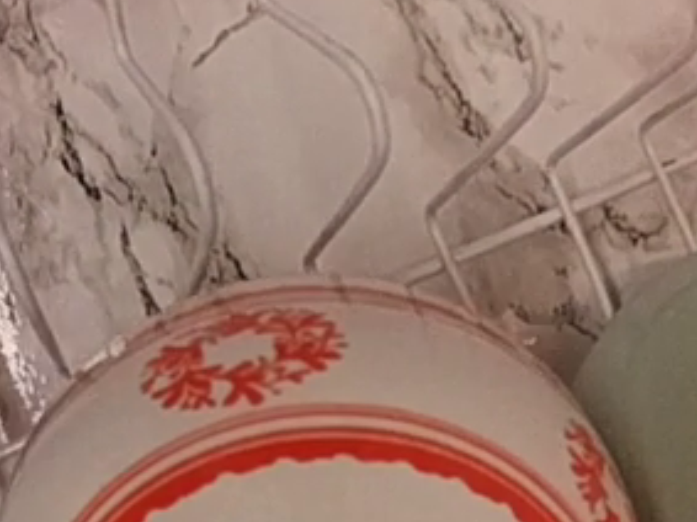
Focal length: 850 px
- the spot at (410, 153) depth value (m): 0.219
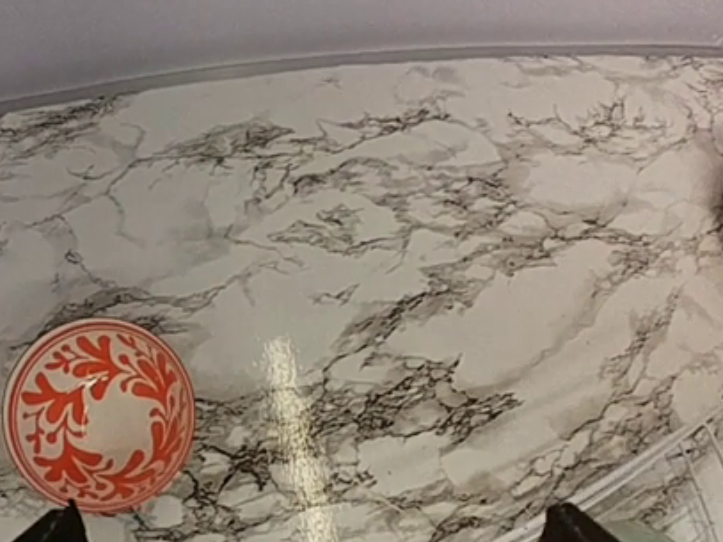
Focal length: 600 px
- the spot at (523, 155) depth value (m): 0.516
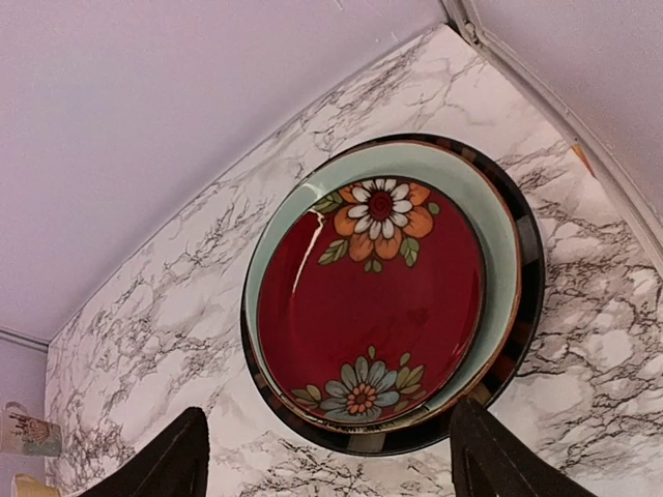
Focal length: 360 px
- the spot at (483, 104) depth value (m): 0.267
